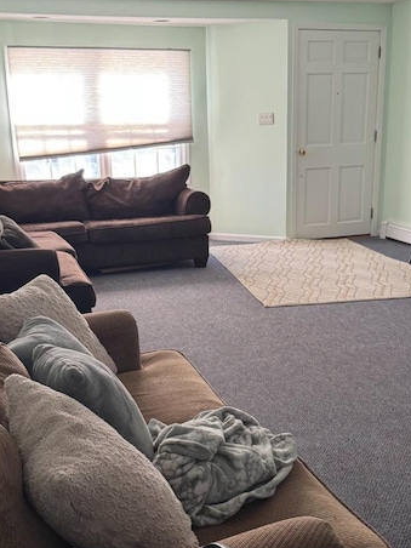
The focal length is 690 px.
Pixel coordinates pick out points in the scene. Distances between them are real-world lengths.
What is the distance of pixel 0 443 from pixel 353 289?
429 cm

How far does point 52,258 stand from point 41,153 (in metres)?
3.36

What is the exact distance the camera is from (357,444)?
2.87m

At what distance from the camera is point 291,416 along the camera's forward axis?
3.15 meters

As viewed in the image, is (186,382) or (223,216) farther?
(223,216)

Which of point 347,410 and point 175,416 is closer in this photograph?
point 175,416

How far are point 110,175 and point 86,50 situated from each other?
1.29 meters

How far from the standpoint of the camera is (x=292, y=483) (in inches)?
70.1

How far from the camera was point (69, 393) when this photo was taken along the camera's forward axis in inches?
64.7

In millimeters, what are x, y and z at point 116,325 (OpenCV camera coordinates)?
(-338, 200, 2647)

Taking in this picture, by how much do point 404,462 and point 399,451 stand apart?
3.6 inches

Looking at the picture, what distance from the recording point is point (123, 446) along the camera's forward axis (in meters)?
1.41

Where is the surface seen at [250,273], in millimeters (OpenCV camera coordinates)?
(393, -2, 5971)

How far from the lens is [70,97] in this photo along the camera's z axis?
7.25 m

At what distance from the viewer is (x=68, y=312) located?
238cm

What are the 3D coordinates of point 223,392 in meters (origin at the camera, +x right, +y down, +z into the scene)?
(0.09, 0.60, 3.44)

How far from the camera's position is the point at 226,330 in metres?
4.44

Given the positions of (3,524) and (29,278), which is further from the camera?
(29,278)

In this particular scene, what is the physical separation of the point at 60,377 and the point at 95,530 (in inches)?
19.3

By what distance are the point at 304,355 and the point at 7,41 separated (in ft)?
15.8

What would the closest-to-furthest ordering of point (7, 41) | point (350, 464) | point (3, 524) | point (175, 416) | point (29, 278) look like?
point (3, 524) < point (175, 416) < point (350, 464) < point (29, 278) < point (7, 41)

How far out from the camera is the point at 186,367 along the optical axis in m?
2.60

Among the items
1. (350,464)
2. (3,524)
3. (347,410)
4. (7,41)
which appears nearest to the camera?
(3,524)
